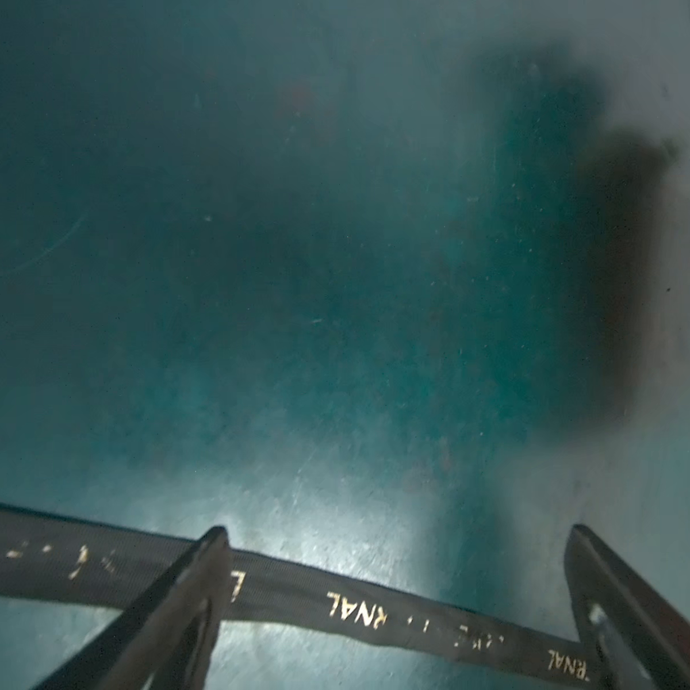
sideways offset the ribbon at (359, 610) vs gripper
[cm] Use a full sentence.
The sideways correction needed to align the end effector with the ribbon at (359, 610) is 1.8 cm to the left.

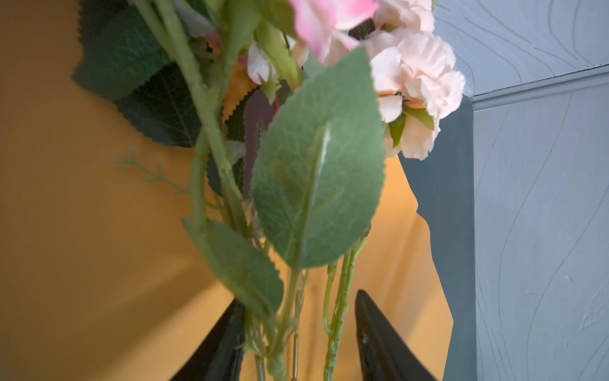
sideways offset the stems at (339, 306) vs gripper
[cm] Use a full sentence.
The sideways correction needed to align the end effector with the stems at (339, 306) is 3.0 cm to the right.

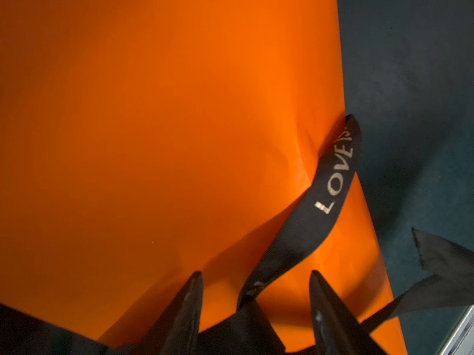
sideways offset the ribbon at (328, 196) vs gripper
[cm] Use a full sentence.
The sideways correction needed to align the end effector with the ribbon at (328, 196) is 4.1 cm to the right.

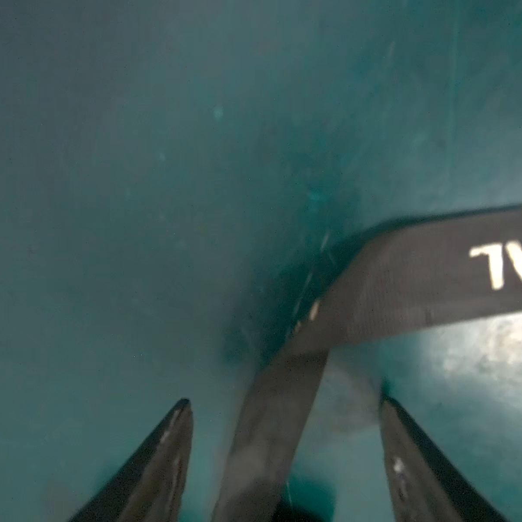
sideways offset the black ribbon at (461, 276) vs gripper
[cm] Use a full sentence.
The sideways correction needed to align the end effector with the black ribbon at (461, 276) is 4.9 cm to the right.

